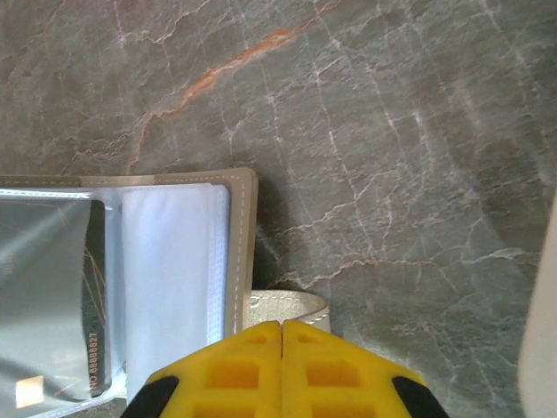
Question: Depth of point <298, 289> from the viewer?
Answer: 12.1 centimeters

Question: What's the range from the camera to point <163, 231>?
Answer: 12.8 centimeters

Question: Which is farther away in this picture, point <109, 90> or point <418, 364>?
Answer: Point <109, 90>

Question: Please estimate how far point <366, 210> lies from point <416, 231>.
Answer: 1.6 centimeters

